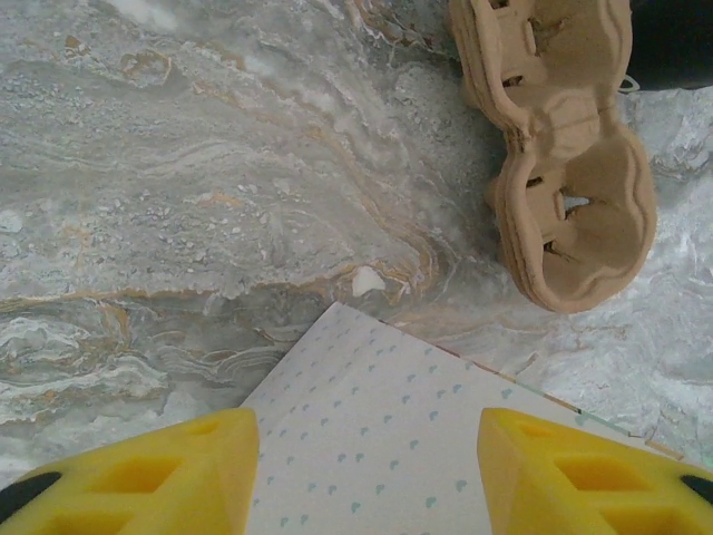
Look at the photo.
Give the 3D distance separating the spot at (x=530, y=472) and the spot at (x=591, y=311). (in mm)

Approximately 320 millimetres

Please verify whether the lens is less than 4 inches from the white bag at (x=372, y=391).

No

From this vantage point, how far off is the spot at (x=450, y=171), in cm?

Approximately 27.8 centimetres

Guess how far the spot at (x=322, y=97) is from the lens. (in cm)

Approximately 24.1 centimetres

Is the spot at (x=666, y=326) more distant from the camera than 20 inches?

No

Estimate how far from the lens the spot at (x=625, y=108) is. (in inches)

Approximately 13.0 inches

